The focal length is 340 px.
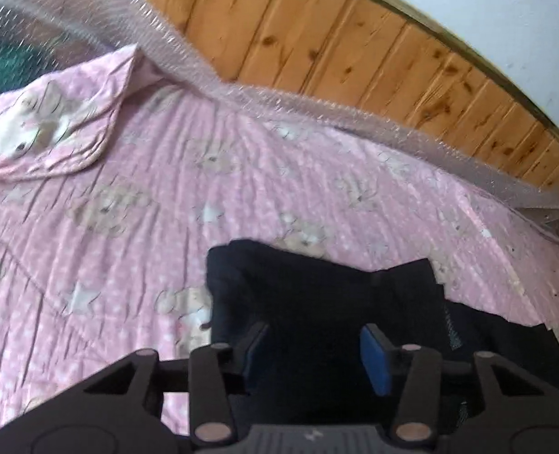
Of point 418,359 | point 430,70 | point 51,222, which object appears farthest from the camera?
point 430,70

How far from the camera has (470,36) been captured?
39.9 cm

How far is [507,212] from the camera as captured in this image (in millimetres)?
580

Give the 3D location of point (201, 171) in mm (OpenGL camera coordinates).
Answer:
(-74, 53, -312)

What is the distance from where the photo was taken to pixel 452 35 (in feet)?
1.302

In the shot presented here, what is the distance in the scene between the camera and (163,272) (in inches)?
8.72

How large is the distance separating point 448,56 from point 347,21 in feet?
0.547

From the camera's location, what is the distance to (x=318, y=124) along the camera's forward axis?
0.450 meters

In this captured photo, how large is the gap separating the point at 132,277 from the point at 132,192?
83 millimetres

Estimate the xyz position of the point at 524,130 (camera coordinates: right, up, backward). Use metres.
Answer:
(0.469, 0.203, -0.517)

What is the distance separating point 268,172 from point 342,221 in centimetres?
9.2

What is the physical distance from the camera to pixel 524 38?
0.394 meters

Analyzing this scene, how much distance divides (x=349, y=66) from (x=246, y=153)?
20.7 cm

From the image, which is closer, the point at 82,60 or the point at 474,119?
the point at 82,60

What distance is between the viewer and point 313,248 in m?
0.297

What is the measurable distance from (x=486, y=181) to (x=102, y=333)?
0.669m

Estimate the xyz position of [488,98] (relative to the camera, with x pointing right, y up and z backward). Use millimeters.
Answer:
(348, 231, -470)

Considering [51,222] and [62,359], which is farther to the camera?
[51,222]

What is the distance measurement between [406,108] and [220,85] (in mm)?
285

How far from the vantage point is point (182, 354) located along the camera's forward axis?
0.609 ft

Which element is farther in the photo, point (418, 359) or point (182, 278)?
point (182, 278)

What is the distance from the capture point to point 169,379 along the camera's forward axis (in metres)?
0.089

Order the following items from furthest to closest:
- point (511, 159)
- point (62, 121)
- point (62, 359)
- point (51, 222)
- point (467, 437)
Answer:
point (511, 159), point (62, 121), point (51, 222), point (62, 359), point (467, 437)
